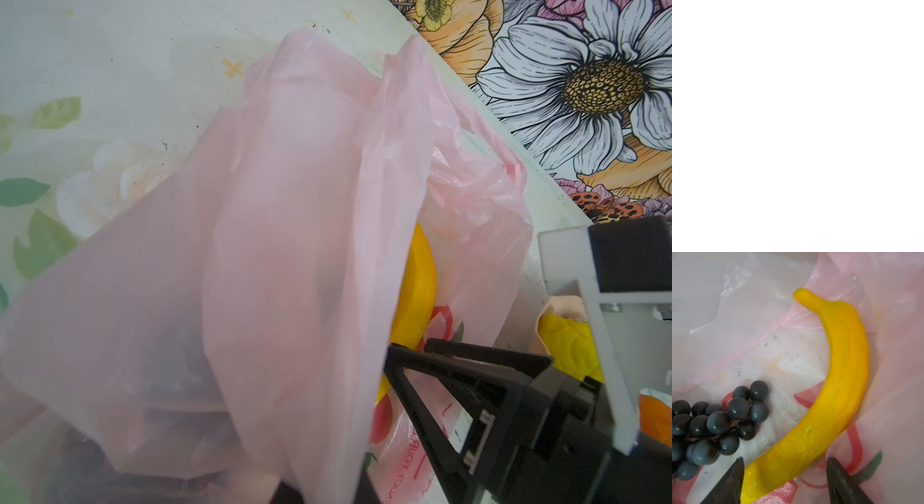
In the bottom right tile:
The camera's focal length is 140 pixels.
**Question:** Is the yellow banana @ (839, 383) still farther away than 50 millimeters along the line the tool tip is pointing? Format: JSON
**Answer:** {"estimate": false}

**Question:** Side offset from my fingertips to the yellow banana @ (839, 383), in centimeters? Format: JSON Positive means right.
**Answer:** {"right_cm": 3.9}

